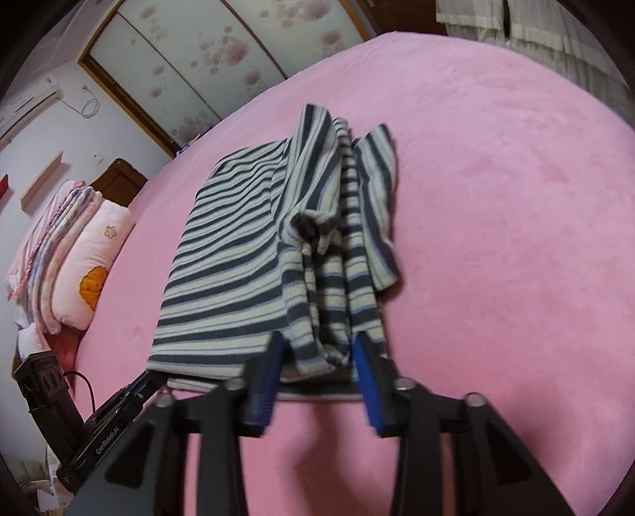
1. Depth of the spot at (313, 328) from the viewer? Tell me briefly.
11.7 centimeters, roughly.
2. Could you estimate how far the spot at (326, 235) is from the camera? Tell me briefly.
Depth: 14.5 centimeters.
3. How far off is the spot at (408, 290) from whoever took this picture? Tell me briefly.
About 13.5 centimeters from the camera.
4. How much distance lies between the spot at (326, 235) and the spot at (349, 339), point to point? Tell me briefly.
About 6.2 centimeters.
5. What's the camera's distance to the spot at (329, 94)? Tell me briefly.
Depth: 41.5 centimeters.
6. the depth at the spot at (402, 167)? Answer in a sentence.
It's about 18.3 centimeters away.
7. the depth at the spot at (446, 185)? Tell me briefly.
Roughly 15.1 centimeters.
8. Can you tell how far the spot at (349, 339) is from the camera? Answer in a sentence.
I'd estimate 12.5 centimeters.
